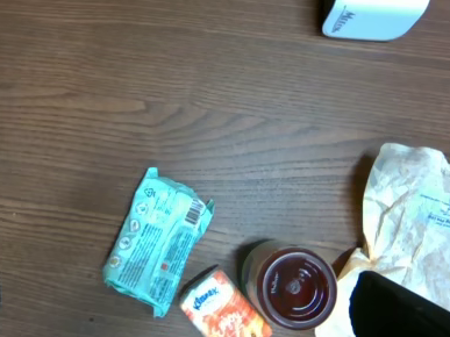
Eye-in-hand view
To drag the dark red lid across to the teal packet, does it go up or down in the image? Format: JSON
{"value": "up"}
Left or right: which way does the teal packet travel to reach the dark red lid in this shot? Format: JSON
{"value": "right"}
Is the dark red lid wider than 4.4 cm across? Format: JSON
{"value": true}
Quick check: is the teal packet less than 3 cm wide? Format: JSON
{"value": false}
